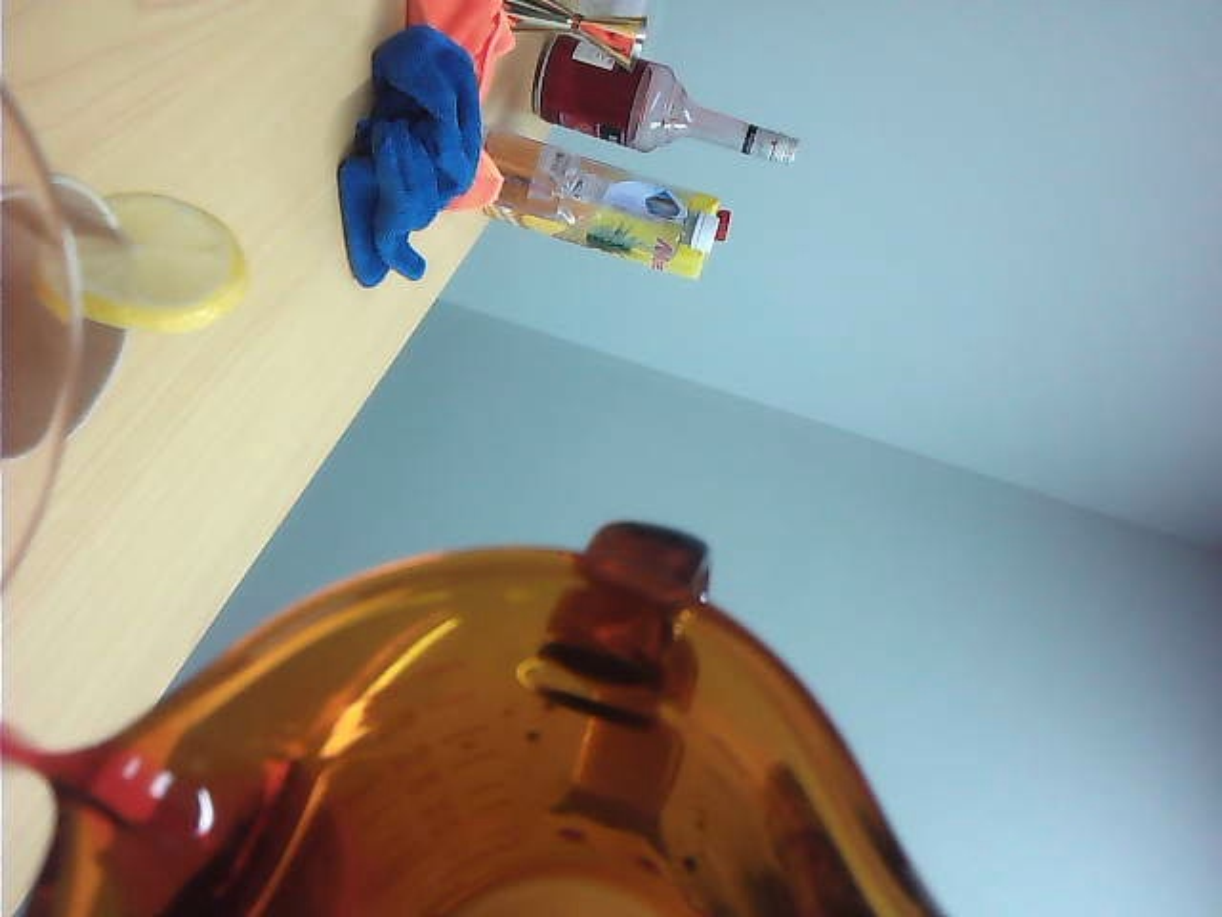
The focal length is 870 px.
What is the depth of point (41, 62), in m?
0.31
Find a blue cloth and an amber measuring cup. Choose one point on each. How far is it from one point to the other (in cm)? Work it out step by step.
Blue cloth: at (413, 157), depth ≈ 55.6 cm
Amber measuring cup: at (510, 730), depth ≈ 8.6 cm
Offset in the image plane ≈ 24.9 cm
Depth offset = 55.6 − 8.6 = 47.0 cm
Total distance = √(offset in the image plane² + depth offset²) = √(24.9² + 47.0²) = 53.2 cm
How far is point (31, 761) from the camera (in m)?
0.42
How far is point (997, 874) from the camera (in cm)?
174.9
